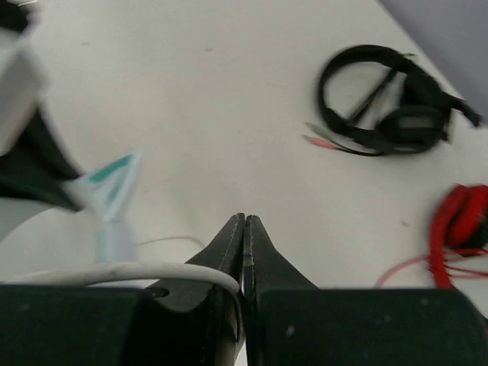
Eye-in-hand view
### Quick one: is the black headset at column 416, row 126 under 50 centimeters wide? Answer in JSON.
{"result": true}

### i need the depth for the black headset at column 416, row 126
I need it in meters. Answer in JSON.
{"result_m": 0.477}

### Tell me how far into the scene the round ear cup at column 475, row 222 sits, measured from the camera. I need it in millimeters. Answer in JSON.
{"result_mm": 417}

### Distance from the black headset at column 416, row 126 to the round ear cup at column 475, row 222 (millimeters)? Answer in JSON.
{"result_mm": 137}

